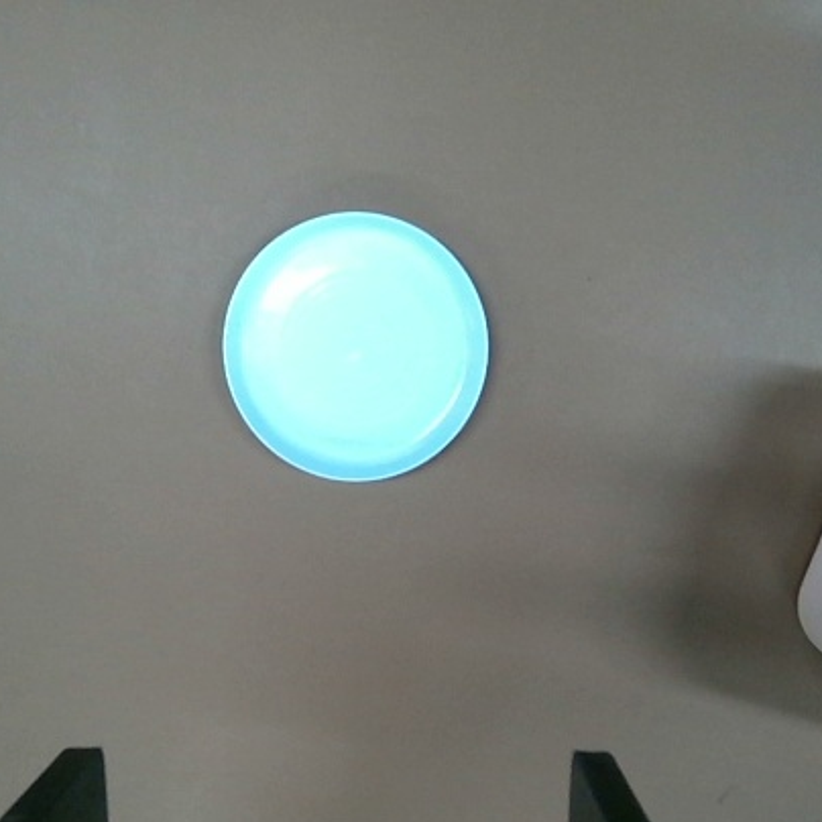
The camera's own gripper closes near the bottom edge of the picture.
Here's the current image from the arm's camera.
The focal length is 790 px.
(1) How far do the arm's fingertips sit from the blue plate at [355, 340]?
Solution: 43.0 centimeters
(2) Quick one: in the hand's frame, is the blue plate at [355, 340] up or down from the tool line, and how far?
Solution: up by 13.8 centimeters
